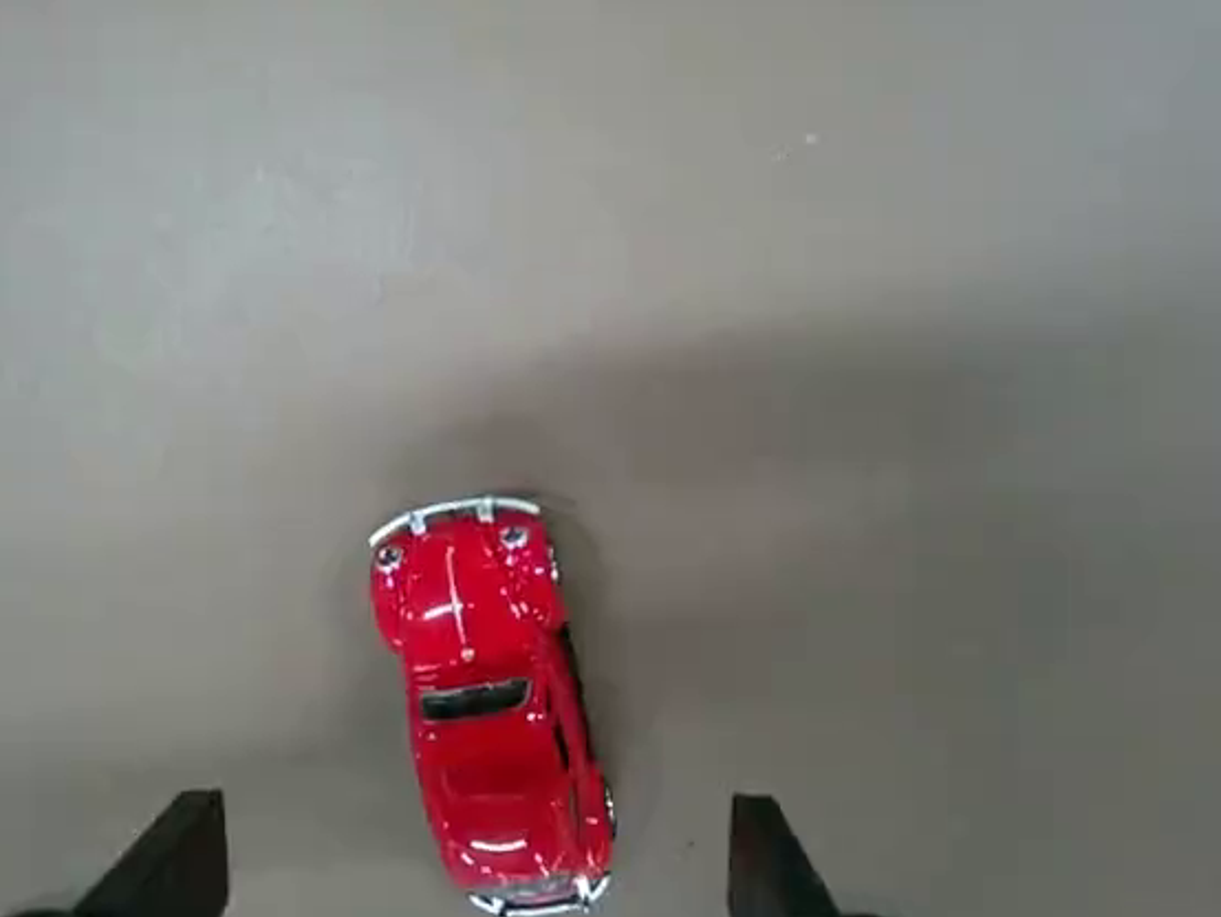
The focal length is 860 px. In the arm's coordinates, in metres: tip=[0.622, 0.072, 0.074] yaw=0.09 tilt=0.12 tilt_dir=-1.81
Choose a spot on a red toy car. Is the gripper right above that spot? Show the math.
Red toy car: pixel (468, 607)
Where the gripper would land: (502, 708)
Error right in the image ≈ -0.009 m
Error up in the image ≈ 0.022 m
Image right, in the arm's axes = (cos(yaw), sin(yaw)) = (cos(0.09), sin(0.09)) = (0.996, 0.090)
Image up, in the arm's axes = (-sin(yaw), cos(yaw)) = (-0.090, 0.996)
Move = error right × image right + error up × image up = -0.009 × (0.996, 0.090) + 0.022 × (-0.090, 0.996) = (-0.011, 0.021) m
Target = tip + move = (0.622, 0.072) + (-0.011, 0.021) = (0.611, 0.093) m
Length of the move = √((-0.011)² + 0.021²) = 0.024 m
Lined up (within 0.02 m)? 0.024 ≥ 0.02, so no
